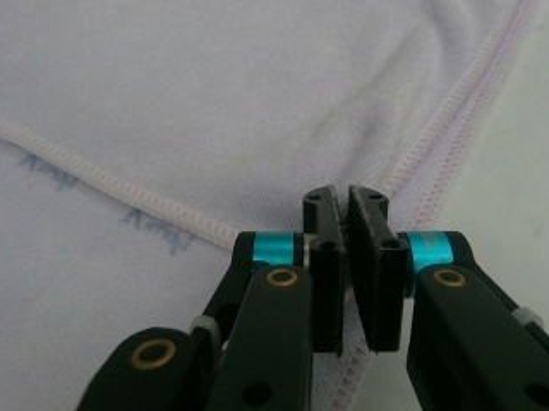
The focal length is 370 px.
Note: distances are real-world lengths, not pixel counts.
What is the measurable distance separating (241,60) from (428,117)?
0.267 ft

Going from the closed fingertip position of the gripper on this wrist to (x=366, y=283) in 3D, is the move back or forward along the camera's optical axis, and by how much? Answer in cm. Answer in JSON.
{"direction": "back", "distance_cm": 3.1}

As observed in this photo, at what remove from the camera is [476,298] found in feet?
0.197

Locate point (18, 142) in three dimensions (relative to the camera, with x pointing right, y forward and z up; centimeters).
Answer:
(-10.0, 15.3, 2.5)

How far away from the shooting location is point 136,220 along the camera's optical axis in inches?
4.91

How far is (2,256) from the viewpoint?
0.129 metres

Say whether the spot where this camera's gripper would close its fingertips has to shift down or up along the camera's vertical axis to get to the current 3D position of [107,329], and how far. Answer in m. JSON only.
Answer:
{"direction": "down", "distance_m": 0.024}

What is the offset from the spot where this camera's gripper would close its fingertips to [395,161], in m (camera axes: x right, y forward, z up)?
(0.025, 0.016, 0.024)

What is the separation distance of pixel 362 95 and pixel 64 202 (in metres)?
0.117

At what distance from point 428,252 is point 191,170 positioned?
0.089 meters

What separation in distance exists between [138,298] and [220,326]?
43 millimetres

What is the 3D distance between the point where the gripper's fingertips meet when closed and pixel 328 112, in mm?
54

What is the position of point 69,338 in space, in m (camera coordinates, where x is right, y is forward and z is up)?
(-0.060, 0.113, -0.039)

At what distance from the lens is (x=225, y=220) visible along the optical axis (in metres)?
0.111

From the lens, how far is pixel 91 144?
148 millimetres

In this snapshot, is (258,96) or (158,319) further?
(258,96)

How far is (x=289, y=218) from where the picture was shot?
0.361 ft

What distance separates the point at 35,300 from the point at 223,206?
66 millimetres

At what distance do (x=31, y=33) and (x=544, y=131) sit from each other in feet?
0.750

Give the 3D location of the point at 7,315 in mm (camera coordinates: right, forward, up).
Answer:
(-81, 118, -34)

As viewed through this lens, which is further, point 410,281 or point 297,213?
point 297,213

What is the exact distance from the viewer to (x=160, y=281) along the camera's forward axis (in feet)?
0.337

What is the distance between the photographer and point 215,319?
6.6 cm

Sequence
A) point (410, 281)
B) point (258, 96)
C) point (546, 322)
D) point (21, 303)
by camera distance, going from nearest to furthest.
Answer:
point (410, 281)
point (546, 322)
point (21, 303)
point (258, 96)

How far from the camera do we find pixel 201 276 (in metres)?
0.102

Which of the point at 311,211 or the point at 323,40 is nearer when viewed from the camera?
the point at 311,211

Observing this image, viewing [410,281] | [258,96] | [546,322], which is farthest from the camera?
[258,96]
